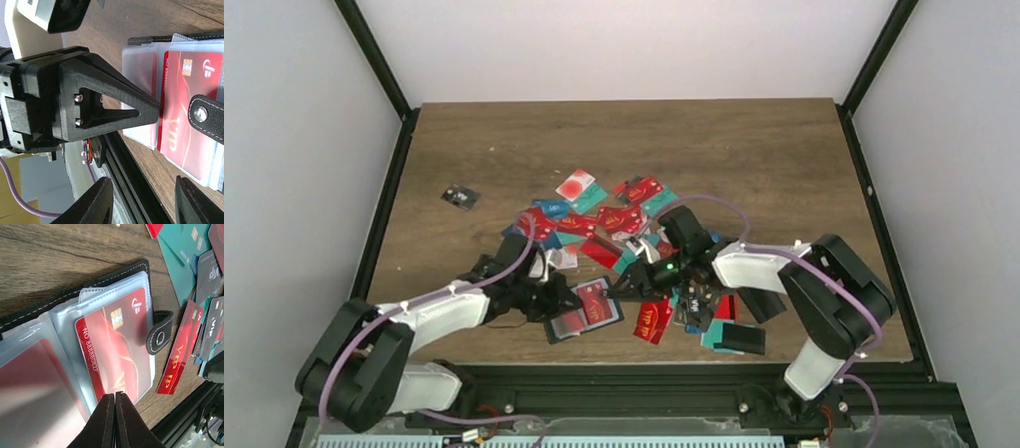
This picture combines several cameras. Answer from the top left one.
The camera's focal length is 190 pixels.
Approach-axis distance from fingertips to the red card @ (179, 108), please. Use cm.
Approx. 6.3cm

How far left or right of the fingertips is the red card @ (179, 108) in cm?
2.6cm right

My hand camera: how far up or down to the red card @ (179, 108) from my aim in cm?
1.7cm up

